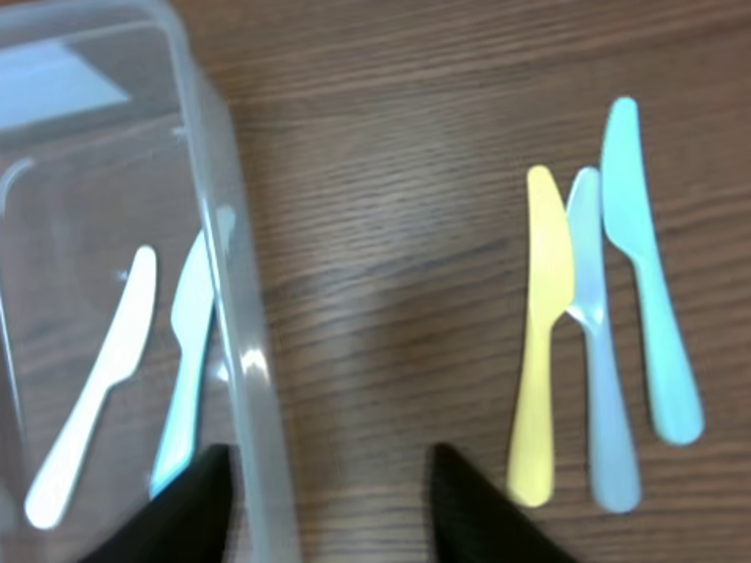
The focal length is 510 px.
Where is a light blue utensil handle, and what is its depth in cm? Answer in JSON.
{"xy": [676, 404], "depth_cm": 25.3}
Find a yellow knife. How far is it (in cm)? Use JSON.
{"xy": [553, 272], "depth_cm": 26.3}
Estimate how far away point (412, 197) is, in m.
0.273
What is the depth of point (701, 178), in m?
0.252
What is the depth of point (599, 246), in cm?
25.9
